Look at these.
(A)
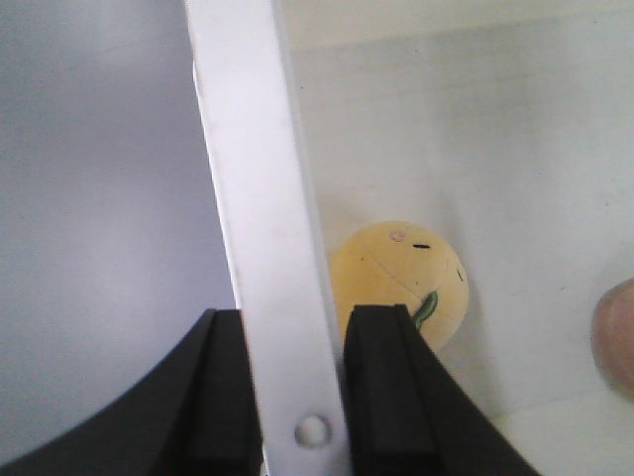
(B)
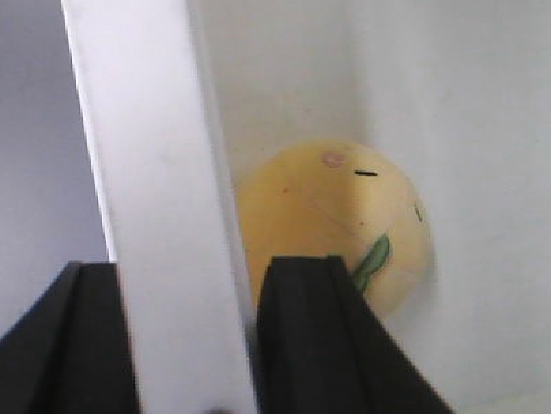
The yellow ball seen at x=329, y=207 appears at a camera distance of 23 centimeters.
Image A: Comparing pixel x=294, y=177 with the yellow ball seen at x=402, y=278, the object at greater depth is the yellow ball seen at x=402, y=278.
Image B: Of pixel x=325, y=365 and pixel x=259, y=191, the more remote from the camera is pixel x=259, y=191.
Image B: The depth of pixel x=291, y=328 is 9 centimeters.
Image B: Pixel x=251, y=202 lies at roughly 24 centimeters from the camera.
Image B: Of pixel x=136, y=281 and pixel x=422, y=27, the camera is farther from pixel x=422, y=27.
